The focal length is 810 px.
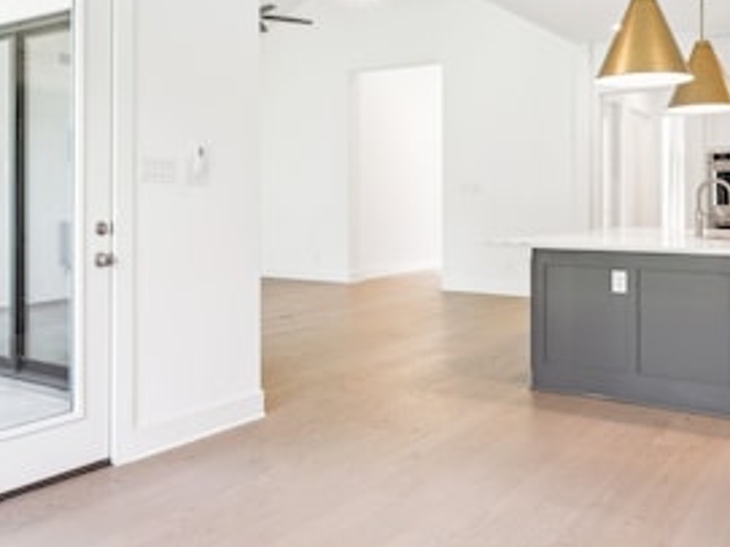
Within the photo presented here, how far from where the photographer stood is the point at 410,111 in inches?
489

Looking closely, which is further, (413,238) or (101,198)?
(413,238)

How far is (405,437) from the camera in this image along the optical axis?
4038 millimetres

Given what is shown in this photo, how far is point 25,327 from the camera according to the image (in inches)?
132

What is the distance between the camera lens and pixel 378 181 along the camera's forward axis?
11.6 m

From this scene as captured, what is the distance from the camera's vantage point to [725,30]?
808 cm

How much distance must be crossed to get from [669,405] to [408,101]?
8.50 m

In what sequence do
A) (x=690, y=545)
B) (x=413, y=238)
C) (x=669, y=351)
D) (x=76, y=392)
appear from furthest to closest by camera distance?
1. (x=413, y=238)
2. (x=669, y=351)
3. (x=76, y=392)
4. (x=690, y=545)

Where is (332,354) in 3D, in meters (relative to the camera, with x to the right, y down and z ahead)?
(-0.26, 0.61, 6.15)

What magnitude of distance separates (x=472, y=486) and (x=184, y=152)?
1.99 m

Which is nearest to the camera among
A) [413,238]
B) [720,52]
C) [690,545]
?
[690,545]

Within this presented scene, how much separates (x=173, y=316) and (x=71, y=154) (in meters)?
0.89

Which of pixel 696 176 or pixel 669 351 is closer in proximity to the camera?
pixel 669 351

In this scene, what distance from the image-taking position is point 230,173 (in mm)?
4074

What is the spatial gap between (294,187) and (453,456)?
802cm

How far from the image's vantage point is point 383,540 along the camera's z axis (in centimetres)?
283

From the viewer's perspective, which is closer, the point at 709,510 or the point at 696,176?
the point at 709,510

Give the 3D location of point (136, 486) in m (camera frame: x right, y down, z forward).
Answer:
(-0.94, 0.87, 3.29)

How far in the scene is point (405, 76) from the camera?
484 inches

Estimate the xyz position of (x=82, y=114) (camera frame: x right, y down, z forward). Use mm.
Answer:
(-1185, -663, 3329)

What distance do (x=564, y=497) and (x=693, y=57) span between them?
329cm

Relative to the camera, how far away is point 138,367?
3622 mm

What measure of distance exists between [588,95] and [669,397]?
5.20 metres
